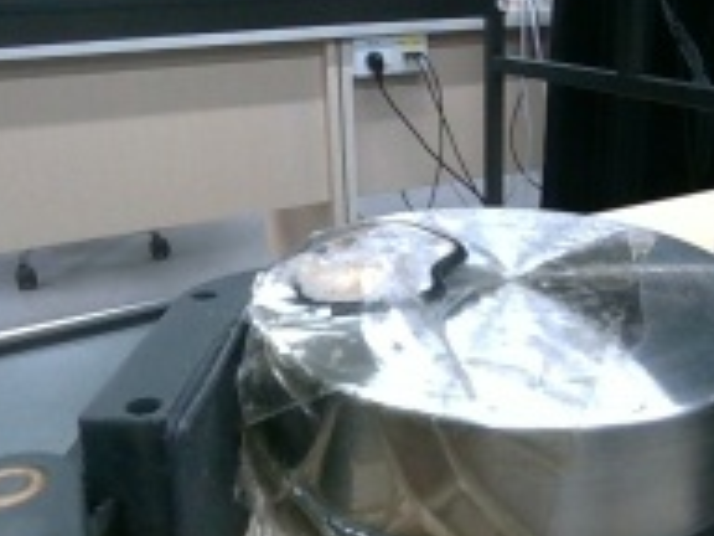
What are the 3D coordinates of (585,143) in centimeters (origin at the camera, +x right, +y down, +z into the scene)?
(44.7, -24.2, 153.8)

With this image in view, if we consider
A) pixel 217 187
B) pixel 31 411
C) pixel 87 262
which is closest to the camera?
pixel 31 411

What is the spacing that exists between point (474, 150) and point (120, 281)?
3.609 feet

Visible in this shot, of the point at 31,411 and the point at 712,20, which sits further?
the point at 712,20

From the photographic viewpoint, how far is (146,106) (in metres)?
1.61

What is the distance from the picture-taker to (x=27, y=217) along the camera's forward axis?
159.6 centimetres

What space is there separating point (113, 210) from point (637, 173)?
1.04 meters

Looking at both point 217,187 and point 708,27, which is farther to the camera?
point 217,187

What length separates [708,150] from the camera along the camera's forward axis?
1.44 m

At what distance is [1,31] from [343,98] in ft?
4.45

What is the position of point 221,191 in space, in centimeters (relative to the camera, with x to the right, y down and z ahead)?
(-27.7, -15.8, 171.3)

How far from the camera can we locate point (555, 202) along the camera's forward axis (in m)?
1.61

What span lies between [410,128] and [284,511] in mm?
1762

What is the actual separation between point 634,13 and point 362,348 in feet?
4.99

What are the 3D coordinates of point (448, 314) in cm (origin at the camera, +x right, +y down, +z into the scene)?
(0.8, 0.4, 6.6)

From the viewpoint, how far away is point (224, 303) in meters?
0.09

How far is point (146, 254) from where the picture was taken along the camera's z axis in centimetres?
253.8

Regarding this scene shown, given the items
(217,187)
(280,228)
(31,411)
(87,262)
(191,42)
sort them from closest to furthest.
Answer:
(31,411), (191,42), (217,187), (280,228), (87,262)

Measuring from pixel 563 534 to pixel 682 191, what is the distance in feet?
5.21

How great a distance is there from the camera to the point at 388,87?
5.730 ft

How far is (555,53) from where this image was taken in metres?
1.51

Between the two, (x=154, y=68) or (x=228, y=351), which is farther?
(x=154, y=68)

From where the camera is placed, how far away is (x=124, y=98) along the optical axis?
5.215ft
